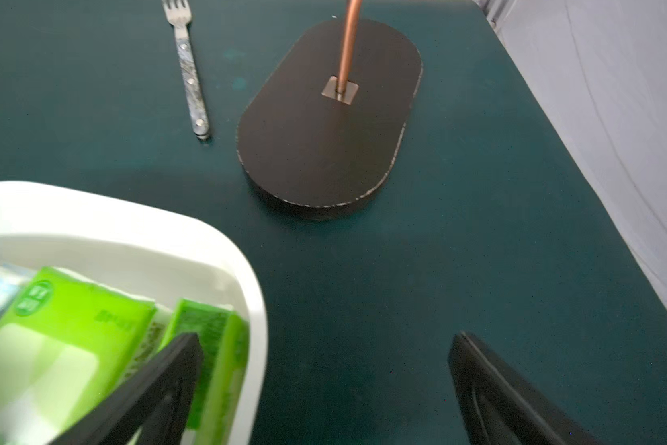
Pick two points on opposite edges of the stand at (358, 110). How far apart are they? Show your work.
Physical span ~ 13.6 cm
Edges: (285, 56), (401, 142)
Span in the image = sqrt((401 - 285)**2 + (142 - 56)**2) = 144 px
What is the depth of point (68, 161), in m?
0.208
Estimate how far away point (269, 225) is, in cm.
19.6
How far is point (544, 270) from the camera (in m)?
0.199
